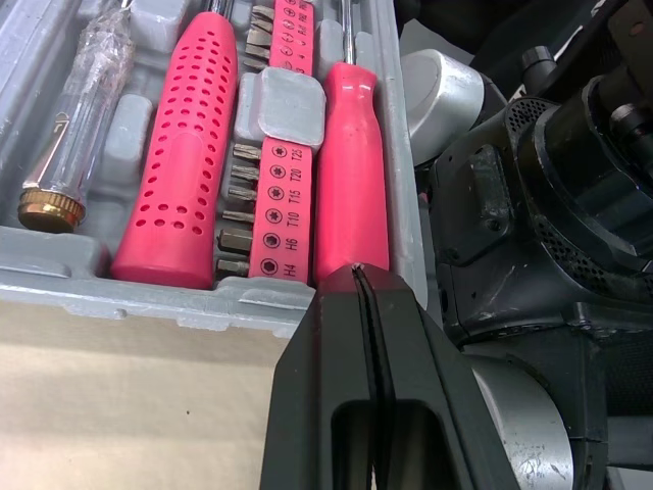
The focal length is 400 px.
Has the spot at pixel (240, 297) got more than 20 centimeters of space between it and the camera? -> no
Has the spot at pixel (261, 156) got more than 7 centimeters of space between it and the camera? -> yes
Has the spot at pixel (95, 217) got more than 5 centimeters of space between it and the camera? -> yes
